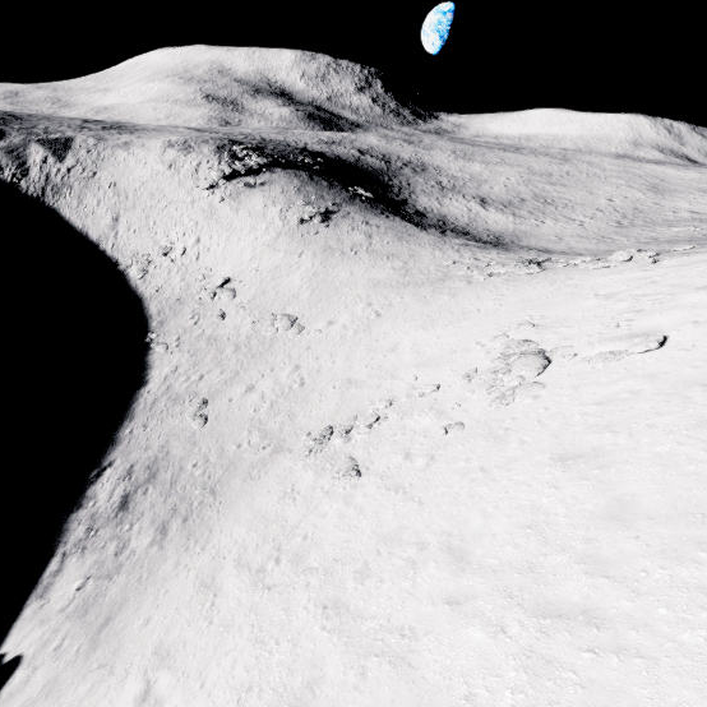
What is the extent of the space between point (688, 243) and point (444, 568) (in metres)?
43.0

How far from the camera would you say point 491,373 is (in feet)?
51.7

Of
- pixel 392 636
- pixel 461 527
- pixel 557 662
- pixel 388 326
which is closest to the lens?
pixel 557 662

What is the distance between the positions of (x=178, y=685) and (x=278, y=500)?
21.6 feet

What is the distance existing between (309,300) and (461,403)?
21.9 metres

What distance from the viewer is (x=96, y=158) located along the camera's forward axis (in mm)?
49592

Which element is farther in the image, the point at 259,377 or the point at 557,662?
the point at 259,377

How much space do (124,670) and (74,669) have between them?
1.75 metres

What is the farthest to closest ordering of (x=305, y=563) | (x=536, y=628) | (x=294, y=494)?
(x=294, y=494) → (x=305, y=563) → (x=536, y=628)

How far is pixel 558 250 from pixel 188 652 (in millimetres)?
42168

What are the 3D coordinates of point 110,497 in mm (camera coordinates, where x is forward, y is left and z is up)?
(19319, 11514, -6788)

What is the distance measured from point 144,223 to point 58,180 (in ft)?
39.6

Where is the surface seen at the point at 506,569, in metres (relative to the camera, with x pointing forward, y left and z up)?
(7.99, -2.96, -4.20)

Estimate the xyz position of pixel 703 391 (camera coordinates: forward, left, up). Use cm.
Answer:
(934, -796, -85)

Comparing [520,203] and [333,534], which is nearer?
[333,534]

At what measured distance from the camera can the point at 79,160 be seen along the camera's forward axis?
48.9 m

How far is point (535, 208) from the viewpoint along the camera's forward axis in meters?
61.1

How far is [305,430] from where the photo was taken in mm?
19991

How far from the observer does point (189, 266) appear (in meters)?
42.6

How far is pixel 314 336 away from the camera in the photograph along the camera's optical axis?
30.3 m

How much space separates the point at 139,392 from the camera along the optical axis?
93.9 feet

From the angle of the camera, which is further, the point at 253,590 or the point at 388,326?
the point at 388,326

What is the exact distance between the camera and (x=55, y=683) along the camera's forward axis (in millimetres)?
10689
